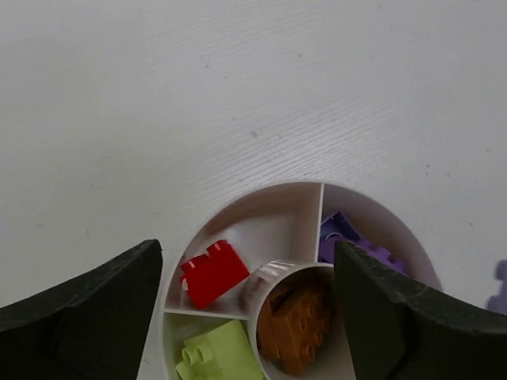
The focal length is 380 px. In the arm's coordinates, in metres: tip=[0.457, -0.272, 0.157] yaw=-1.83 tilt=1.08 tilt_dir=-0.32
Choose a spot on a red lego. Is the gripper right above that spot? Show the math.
Red lego: at (213, 274)
Where the gripper would land: (239, 255)
Gap right in the picture ≈ -0.013 m
Gap up in the picture ≈ -0.010 m
Picture right, in the arm's axes = (cos(yaw), sin(yaw)) = (cos(-1.83), sin(-1.83)) = (-0.256, -0.967)
Picture up, in the arm's axes = (-sin(yaw), cos(yaw)) = (0.967, -0.256)
Move = gap right × picture right + gap up × picture up = -0.013 × (-0.256, -0.967) + (-0.010) × (0.967, -0.256) = (-0.006, 0.015) m
Target = tip + move = (0.457, -0.272) + (-0.006, 0.015) = (0.451, -0.257) m
Length of the move = √((-0.006)² + 0.015²) = 0.016 m
Lined up (within 0.02 m)? 0.016 < 0.02, so yes
